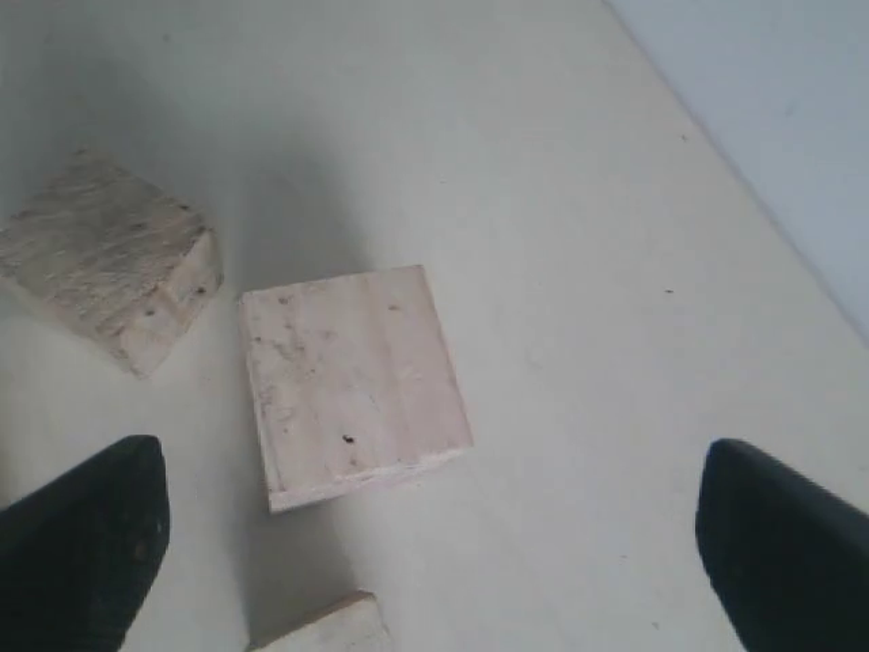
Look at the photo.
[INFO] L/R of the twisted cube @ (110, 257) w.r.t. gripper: left
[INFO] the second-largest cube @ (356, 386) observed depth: 7.7 in
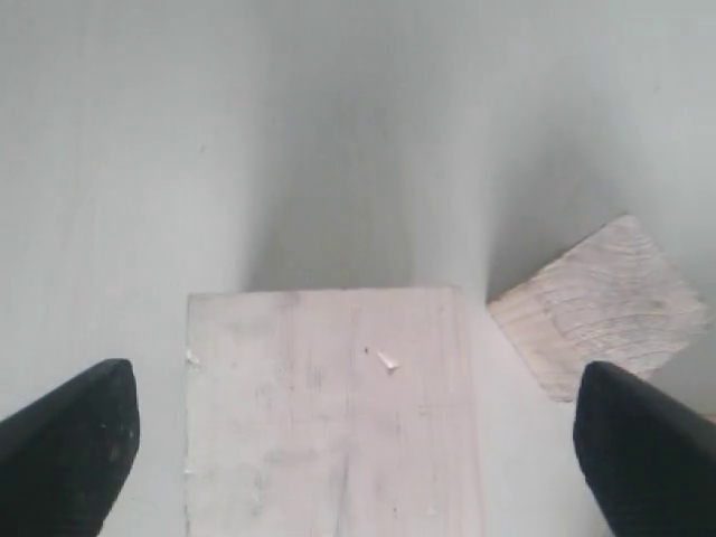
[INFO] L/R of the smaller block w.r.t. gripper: right
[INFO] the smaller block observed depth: 7.6 in
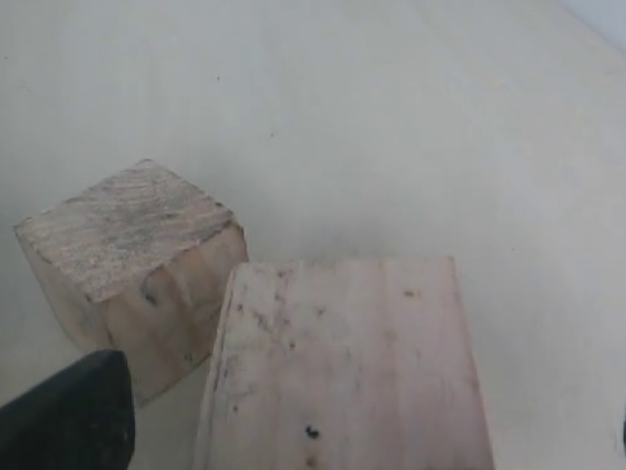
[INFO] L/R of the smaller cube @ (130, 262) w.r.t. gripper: left
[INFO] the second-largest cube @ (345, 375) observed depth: 5.4 in
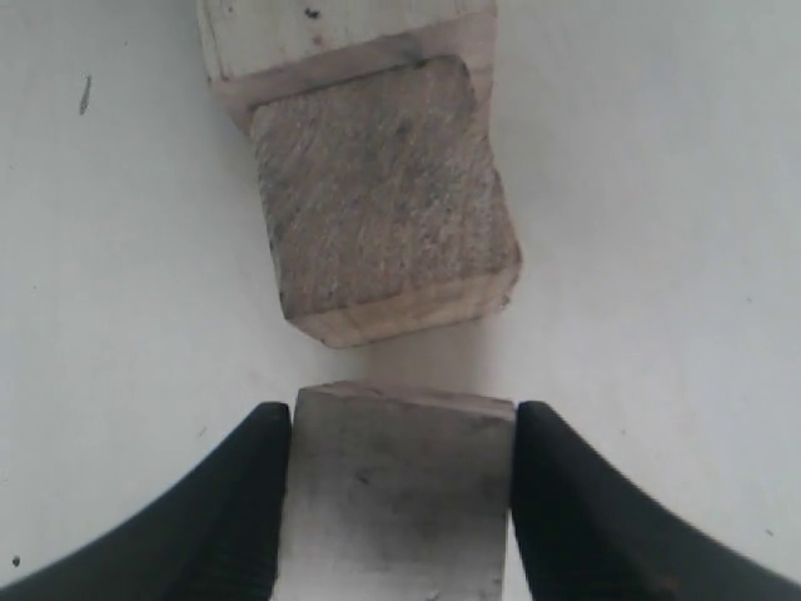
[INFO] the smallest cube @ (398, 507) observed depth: 4.1 in
